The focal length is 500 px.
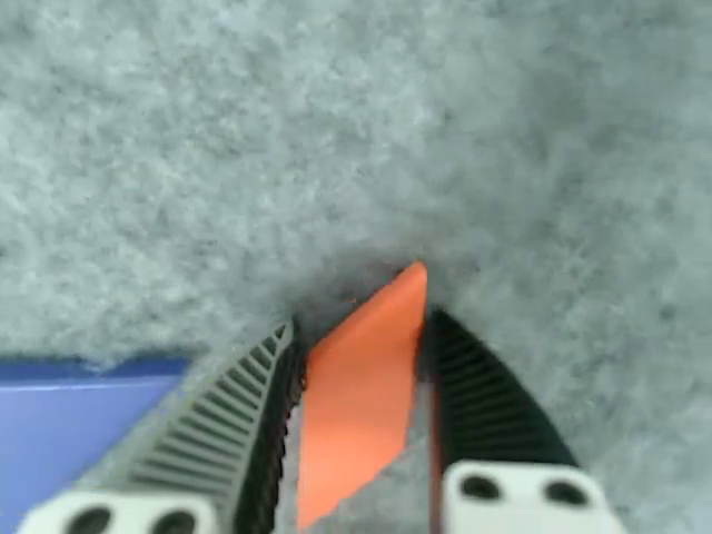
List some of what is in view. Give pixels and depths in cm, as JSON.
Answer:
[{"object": "blue-violet slab", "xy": [89, 412], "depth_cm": 10.6}]

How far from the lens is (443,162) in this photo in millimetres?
101

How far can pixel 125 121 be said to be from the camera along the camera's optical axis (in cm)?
9.2

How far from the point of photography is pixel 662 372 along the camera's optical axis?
0.419ft

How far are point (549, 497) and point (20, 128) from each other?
0.11 metres

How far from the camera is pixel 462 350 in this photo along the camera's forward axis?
0.347 ft

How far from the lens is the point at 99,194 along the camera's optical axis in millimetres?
96

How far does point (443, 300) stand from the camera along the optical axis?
0.370 ft

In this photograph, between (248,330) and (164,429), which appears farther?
(248,330)

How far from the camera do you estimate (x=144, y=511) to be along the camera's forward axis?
0.07m

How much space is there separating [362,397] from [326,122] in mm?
63

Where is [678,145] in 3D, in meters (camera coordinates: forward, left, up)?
(0.105, -0.067, 0.026)

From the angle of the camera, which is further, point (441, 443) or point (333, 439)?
point (333, 439)

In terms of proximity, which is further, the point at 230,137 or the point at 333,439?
the point at 333,439

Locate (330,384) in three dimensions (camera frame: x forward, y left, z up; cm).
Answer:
(11.5, 0.6, -2.6)

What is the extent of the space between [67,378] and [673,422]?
148mm

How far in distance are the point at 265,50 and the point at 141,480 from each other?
7.4 centimetres

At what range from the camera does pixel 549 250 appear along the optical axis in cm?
11.1
